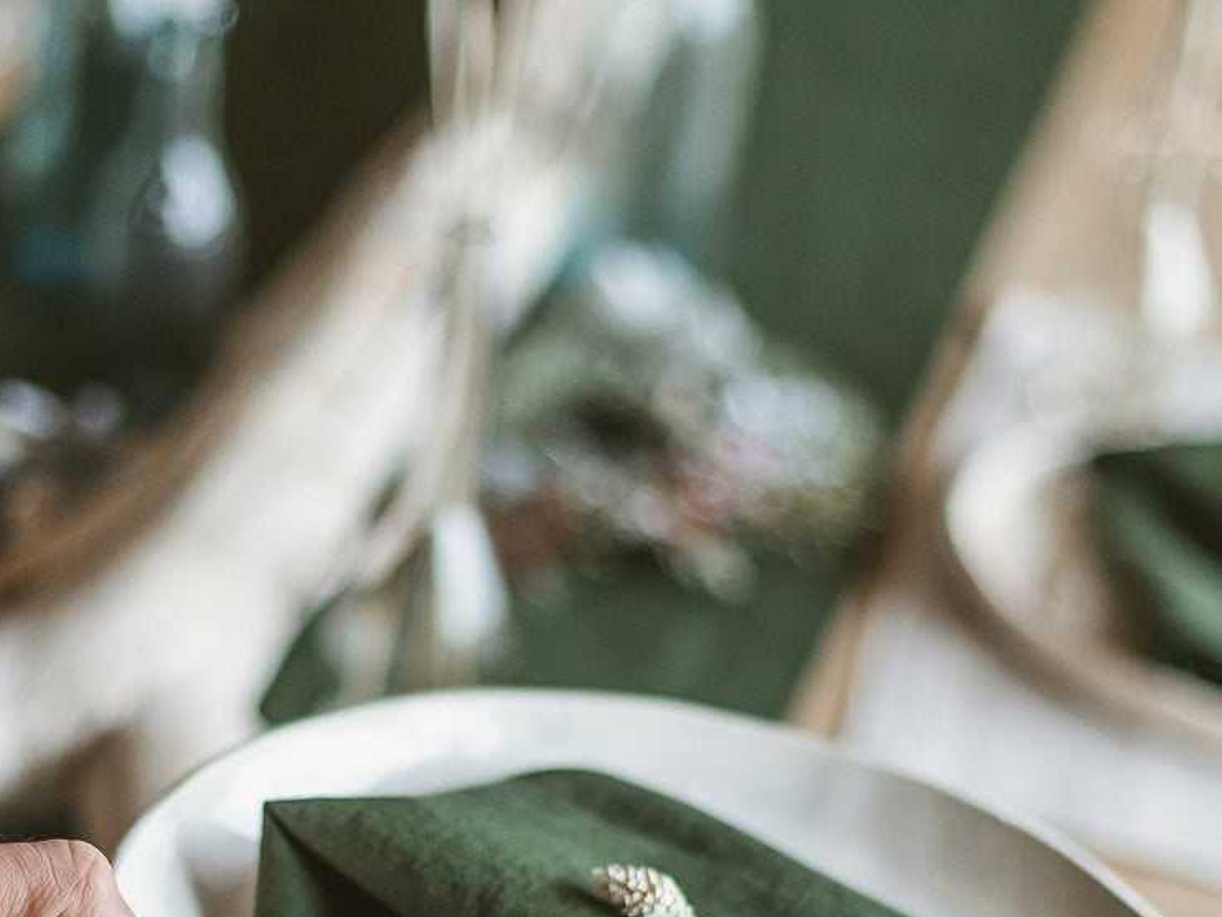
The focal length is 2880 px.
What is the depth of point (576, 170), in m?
1.17
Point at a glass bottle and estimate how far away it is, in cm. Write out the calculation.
Location: (169, 215)
Opposite edges: (150, 398), (185, 18)
Size in the image = √((185 − 150)² + (398 − 18)²) = 382 px
Actual size ≈ 15.0 cm
Depth = focal length × actual size / size in the image = 2880 × 15.0 / 382 = 113.1 cm
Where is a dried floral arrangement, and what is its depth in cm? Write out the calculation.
Location: (668, 431)
Opposite edges: (495, 404), (878, 467)
Size in the image = √((878 − 495)² + (467 − 404)²) = 388 px
Actual size ≈ 14.9 cm
Depth = focal length × actual size / size in the image = 2880 × 14.9 / 388 = 110.6 cm
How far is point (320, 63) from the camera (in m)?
1.42
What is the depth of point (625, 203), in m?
1.19
